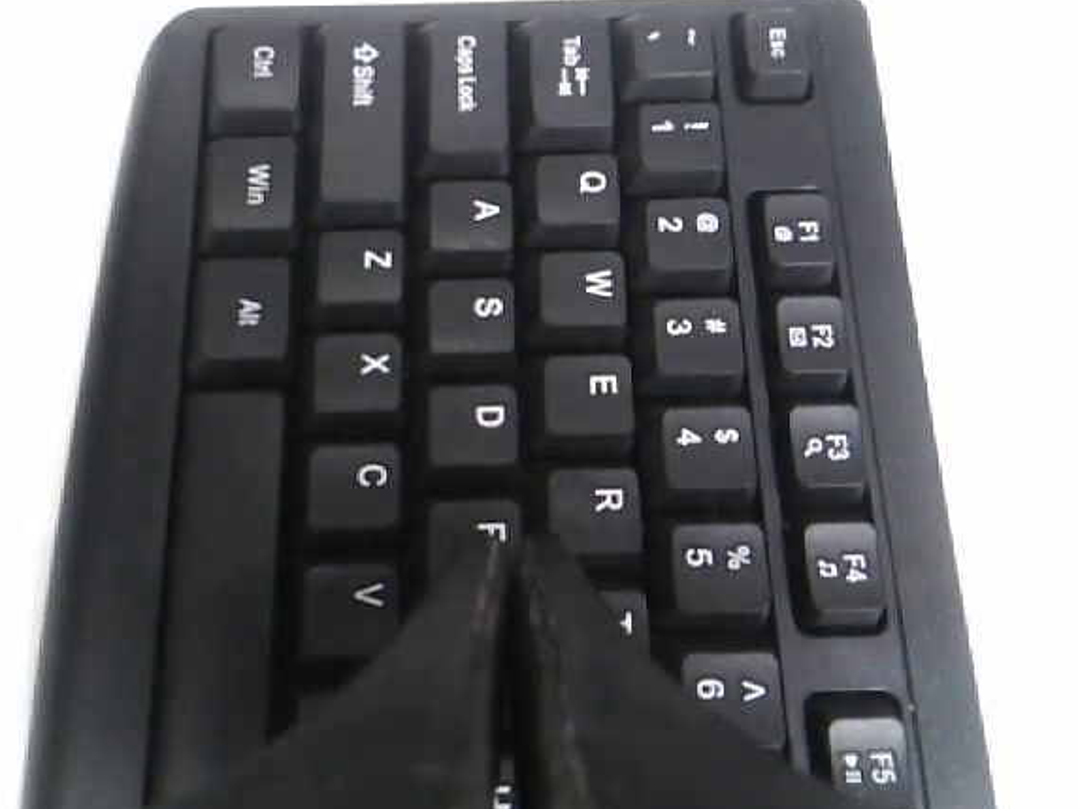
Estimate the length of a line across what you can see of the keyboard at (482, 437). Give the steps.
True size ≈ 14.3 cm
Opposite edges: (74, 437), (931, 437)
Apparent size = 931 − 74 = 857 px
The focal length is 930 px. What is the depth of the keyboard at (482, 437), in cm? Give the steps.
Depth = focal length × true size / apparent size = 930 × 14.3 / 857 = 15.5 cm
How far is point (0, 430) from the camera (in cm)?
17.0
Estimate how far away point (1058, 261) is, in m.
0.183
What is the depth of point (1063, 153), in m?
0.190
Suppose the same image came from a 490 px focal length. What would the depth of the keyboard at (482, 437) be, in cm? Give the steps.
Depth = focal length × true size / apparent size = 490 × 14.3 / 857 = 8.2 cm
